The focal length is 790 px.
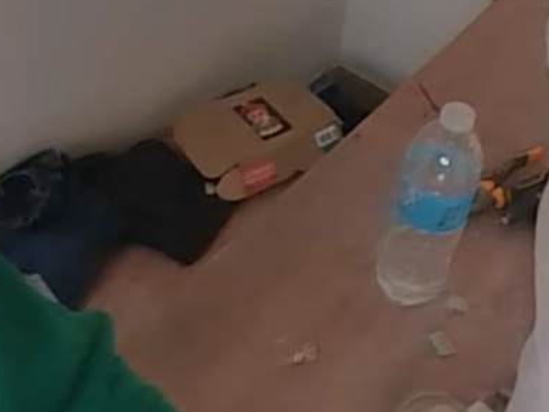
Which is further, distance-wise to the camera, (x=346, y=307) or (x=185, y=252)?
(x=185, y=252)

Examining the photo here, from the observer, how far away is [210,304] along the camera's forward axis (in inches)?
34.25

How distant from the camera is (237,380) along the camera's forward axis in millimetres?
827

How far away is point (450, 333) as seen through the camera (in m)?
0.875

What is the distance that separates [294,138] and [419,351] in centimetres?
89.3

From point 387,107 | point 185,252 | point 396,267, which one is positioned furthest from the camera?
point 185,252

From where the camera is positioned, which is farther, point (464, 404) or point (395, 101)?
point (395, 101)

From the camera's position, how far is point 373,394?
0.813 meters

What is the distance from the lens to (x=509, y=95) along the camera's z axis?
114.2 centimetres

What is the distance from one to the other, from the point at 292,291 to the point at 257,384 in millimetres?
104

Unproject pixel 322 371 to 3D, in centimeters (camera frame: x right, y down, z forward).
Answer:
(4.9, 16.8, 82.5)

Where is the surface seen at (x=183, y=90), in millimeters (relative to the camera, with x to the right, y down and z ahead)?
(-178, -227, 1541)

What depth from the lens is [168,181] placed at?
157.7 cm

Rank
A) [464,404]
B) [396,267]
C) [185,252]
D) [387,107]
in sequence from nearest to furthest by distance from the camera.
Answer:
[464,404]
[396,267]
[387,107]
[185,252]

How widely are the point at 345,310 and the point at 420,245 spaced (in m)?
0.109

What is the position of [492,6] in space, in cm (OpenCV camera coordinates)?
(35.3, -32.2, 127.2)

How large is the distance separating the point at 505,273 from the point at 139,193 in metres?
0.850

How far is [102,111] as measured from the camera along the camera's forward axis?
1.395 meters

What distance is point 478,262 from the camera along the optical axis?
0.940 m

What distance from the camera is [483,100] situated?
1155 millimetres

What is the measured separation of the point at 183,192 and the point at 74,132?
0.269 metres

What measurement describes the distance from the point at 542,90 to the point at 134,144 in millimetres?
811

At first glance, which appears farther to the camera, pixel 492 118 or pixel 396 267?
pixel 492 118
